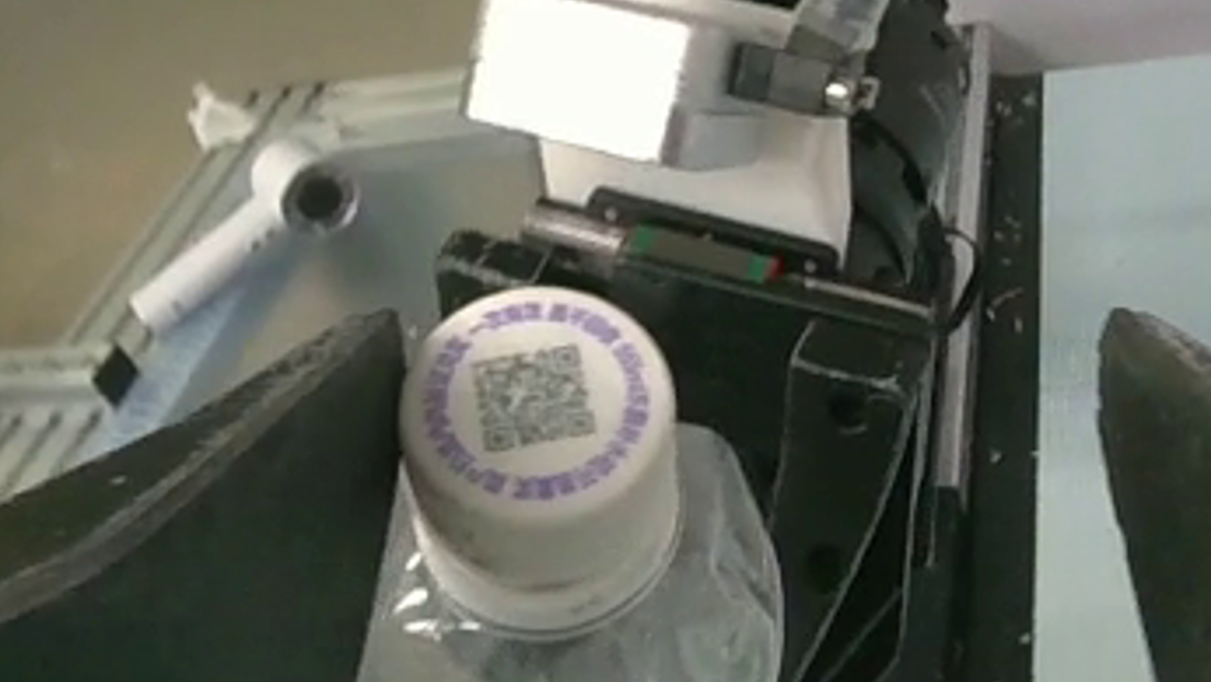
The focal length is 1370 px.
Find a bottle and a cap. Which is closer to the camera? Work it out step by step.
Bottle: at (575, 676), depth ≈ 17.0 cm
Cap: at (544, 407), depth ≈ 13.4 cm
Compare the depths: 13.4 < 17.0
Closer to the camera: cap
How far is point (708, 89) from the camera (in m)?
0.22
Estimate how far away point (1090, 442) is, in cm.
61.5
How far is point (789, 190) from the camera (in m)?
0.25
